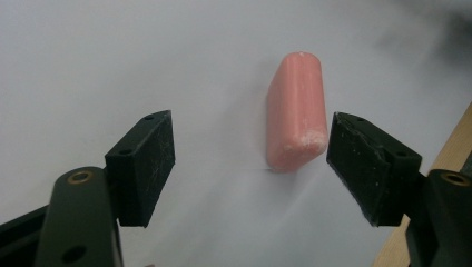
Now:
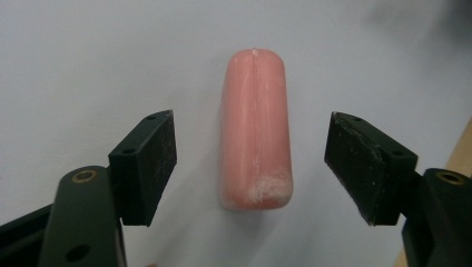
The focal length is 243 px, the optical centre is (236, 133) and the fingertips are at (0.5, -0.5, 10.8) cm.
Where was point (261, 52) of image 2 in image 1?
[306, 55]
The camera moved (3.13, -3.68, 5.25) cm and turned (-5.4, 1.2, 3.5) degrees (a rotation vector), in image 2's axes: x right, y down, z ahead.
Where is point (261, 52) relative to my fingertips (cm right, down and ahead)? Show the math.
In image 1: (306, 55)
Lens distortion: small
Corrected for the turn = (306, 55) rotated by (5.4, -1.2, -3.5) degrees = (297, 25)
Shift in x = 297 - 261 = 36 px
Pixels from centre = 297 - 236 = 61 px
Depth = (focal length * move right - pixels from centre * move ahead) / shift = (243 * 3.13 - 61 * 5.25) / 36 = (760.59 - 320.25) / 36 = 440.34 / 36 = 12.2 cm
Right of the camera = (x - centre x) * depth / focal length = (261 - 236) * 12.2 / 243 = 1.3 cm
Down from the camera = (y - centre y) * depth / focal length = (52 - 133) * 12.2 / 243 = -4.1 cm
Offset = (right, down, depth) - fingertips = (1.3, -4.1, 12.2) - (0.5, -0.5, 10.8) = (0.8, -3.6, 1.4) cm
Would the fingertips close on that exact spot? no
